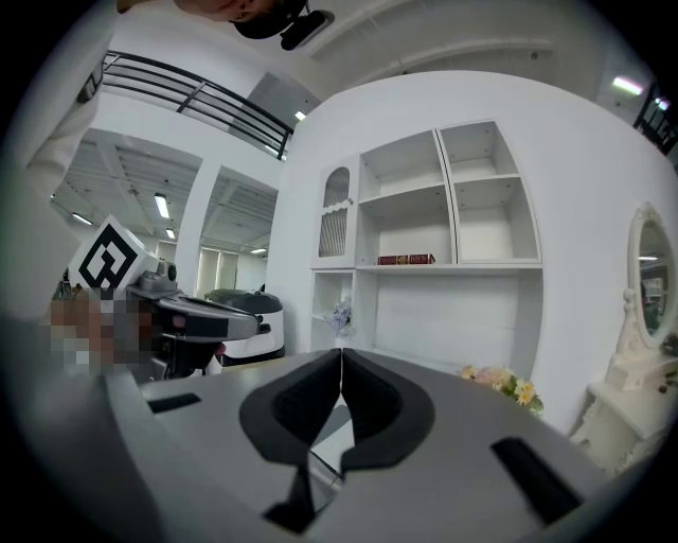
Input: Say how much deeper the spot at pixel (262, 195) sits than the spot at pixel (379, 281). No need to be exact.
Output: 1402 mm.
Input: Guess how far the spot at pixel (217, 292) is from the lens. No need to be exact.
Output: 1028 mm.
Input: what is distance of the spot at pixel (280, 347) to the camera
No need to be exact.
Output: 1142 mm.
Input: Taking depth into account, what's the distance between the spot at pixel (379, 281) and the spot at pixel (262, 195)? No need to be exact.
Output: 2421 mm.
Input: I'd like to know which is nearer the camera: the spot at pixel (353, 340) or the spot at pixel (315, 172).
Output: The spot at pixel (353, 340).
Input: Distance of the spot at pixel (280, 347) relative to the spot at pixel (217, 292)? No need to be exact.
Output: 640 mm.
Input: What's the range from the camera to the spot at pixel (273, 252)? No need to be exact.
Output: 1768 mm.
